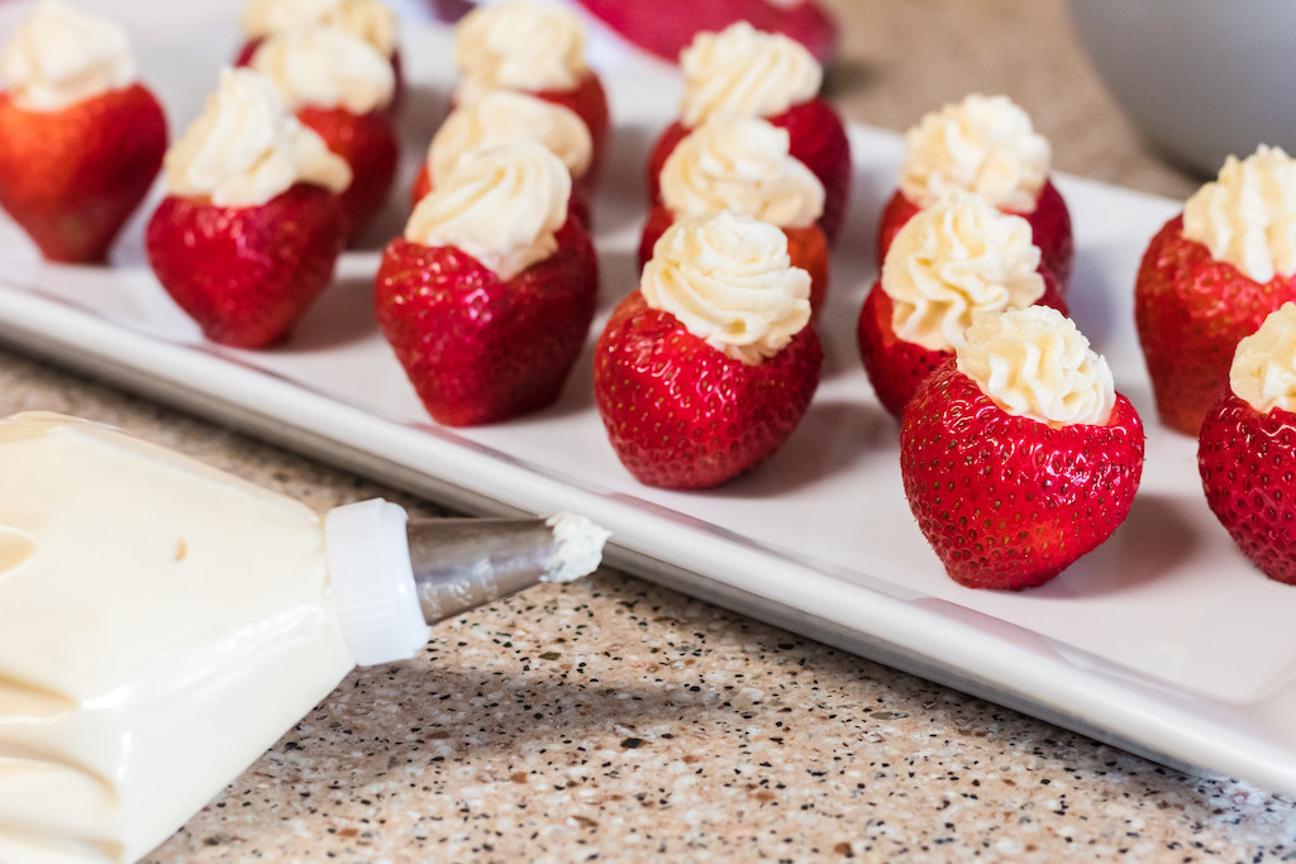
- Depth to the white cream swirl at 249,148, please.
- Approx. 0.467 metres.
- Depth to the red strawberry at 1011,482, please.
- Approx. 0.382 metres.
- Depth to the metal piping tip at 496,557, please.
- Approx. 0.348 metres.
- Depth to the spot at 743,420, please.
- Approx. 0.417 metres.
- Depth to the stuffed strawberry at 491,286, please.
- Approx. 0.439 metres.
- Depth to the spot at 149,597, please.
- Approx. 0.344 metres.
